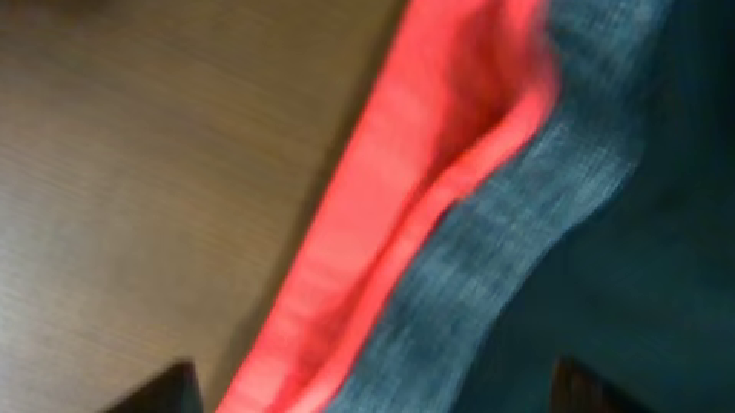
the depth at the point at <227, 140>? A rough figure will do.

Depth: 6in.

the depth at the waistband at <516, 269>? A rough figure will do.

Depth: 6in.

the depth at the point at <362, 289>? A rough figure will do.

Depth: 6in.

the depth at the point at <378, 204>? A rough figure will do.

Depth: 6in.

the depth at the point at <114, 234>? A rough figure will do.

Depth: 6in.

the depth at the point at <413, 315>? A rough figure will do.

Depth: 6in.

